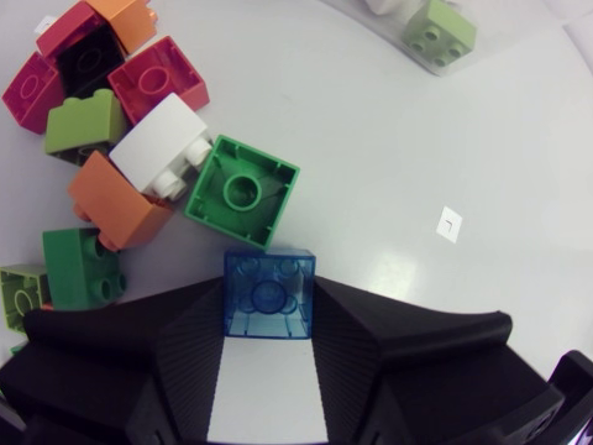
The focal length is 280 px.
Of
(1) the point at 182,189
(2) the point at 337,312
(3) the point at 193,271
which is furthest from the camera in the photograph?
(3) the point at 193,271

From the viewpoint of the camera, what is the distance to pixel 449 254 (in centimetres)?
13.6

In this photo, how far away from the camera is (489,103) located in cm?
14.6

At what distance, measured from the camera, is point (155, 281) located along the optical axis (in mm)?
109

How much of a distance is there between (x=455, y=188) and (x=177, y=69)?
0.492ft

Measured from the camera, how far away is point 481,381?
35mm

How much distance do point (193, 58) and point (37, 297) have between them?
13.6cm

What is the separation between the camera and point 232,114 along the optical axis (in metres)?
0.116

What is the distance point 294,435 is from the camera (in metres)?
0.121

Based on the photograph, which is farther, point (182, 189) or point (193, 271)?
point (193, 271)

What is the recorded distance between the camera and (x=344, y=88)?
12.6 cm

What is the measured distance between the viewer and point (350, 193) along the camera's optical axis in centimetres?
12.5

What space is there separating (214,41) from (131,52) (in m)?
0.044

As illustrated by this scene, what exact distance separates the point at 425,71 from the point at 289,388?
186 mm

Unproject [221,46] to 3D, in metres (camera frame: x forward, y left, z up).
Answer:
(0.115, 0.035, 0.086)

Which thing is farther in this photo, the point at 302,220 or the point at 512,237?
the point at 512,237

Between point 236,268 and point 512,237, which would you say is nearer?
point 236,268

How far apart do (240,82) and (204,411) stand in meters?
0.132

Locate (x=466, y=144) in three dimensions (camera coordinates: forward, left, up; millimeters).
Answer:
(140, -101, 44)

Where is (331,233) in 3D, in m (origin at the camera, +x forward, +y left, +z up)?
(0.124, -0.016, -0.005)

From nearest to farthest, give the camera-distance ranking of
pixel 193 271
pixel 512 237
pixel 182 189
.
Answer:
1. pixel 182 189
2. pixel 193 271
3. pixel 512 237

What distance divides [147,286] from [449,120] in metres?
0.178

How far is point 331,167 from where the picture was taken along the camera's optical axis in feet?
0.407
